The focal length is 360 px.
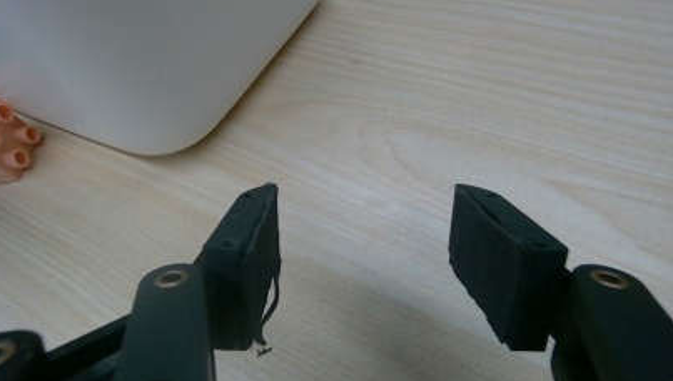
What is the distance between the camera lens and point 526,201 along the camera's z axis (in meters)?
0.144

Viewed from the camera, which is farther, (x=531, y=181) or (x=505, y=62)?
(x=505, y=62)

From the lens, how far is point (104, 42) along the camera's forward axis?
120 millimetres

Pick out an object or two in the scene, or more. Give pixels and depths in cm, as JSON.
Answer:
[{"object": "pink block", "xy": [0, 151], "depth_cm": 17.7}, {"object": "bin", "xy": [147, 62], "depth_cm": 13.2}]

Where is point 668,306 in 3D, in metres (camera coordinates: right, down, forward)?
(0.107, 0.038, 0.118)

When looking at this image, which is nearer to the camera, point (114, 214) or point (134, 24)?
point (134, 24)

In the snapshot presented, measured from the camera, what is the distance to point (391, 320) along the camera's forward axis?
0.414 ft

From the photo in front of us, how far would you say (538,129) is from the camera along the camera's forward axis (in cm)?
16.1

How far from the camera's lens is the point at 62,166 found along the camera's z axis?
184 mm

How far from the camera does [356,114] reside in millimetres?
179

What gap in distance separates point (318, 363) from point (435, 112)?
0.121 meters

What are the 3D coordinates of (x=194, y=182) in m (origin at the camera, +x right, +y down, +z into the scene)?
(-0.066, -0.003, 0.168)

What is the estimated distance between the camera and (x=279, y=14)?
0.179 meters

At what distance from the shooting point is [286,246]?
5.74 inches

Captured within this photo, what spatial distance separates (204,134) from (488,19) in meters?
0.169

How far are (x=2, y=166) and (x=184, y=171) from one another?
91 mm

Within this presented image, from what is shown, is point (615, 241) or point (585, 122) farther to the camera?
point (585, 122)

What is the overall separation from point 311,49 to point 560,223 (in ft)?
0.508
